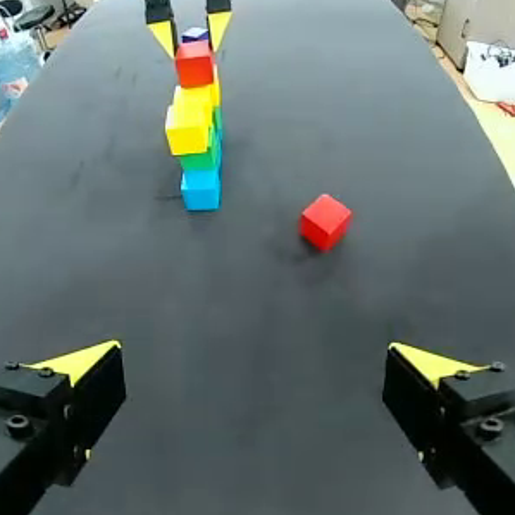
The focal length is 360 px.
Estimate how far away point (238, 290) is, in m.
0.289
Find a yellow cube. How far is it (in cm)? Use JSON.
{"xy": [188, 126], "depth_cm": 27.8}
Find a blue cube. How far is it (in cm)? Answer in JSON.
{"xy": [198, 183], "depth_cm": 31.8}
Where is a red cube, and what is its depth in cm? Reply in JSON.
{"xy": [326, 221], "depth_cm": 29.1}
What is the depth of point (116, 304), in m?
0.285
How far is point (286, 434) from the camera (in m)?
0.220
